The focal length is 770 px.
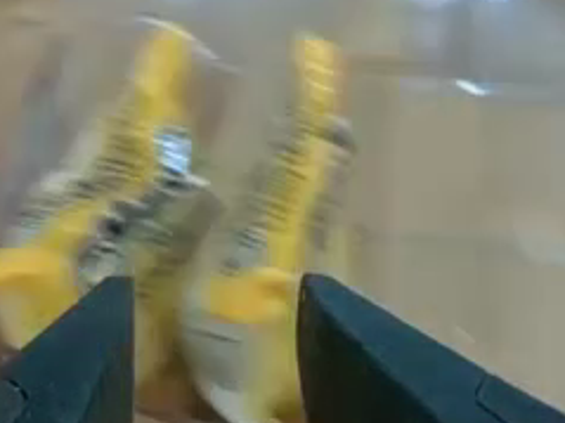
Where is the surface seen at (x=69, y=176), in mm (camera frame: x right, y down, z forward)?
(-70, -12, 245)

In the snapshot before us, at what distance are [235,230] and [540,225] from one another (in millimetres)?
213

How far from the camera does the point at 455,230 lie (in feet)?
1.270

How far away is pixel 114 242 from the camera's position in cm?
22.8

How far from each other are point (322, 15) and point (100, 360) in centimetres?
46.1

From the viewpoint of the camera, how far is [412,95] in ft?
1.502

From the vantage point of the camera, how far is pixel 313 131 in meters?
0.253

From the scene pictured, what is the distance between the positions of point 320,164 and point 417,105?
0.223 m

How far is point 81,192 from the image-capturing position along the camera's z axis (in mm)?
235

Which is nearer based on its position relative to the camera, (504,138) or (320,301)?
(320,301)

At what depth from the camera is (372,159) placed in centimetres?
41.8

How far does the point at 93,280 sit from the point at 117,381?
148mm

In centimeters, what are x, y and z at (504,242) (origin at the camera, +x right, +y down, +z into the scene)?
(10.1, 1.4, 38.5)

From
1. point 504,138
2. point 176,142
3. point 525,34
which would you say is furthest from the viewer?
point 525,34

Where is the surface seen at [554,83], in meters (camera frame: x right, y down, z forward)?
(0.154, -0.075, 0.475)

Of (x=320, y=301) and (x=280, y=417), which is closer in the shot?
(x=320, y=301)

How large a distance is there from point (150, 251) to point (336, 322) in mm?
155

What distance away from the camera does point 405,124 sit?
1.444 ft

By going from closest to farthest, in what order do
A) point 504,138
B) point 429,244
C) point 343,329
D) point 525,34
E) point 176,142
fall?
point 343,329
point 176,142
point 429,244
point 504,138
point 525,34

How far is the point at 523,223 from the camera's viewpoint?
15.49 inches

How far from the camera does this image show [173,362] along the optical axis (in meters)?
0.260

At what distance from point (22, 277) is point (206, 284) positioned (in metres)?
0.052

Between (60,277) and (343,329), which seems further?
(60,277)
